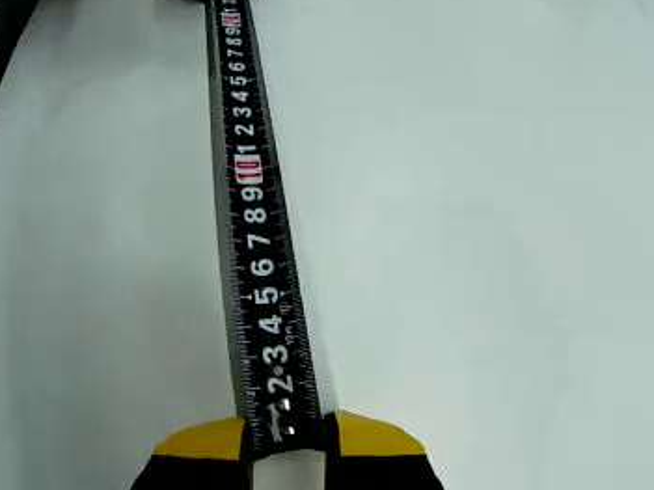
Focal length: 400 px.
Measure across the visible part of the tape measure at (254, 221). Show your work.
Physical span ≈ 2.3 cm
Opposite edges: (220, 227), (286, 216)
Span in pixels = √((286 - 220)² + (227 - 216)²) = 67 px
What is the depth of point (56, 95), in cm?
18.2
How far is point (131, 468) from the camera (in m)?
0.12
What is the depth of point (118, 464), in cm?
11.7
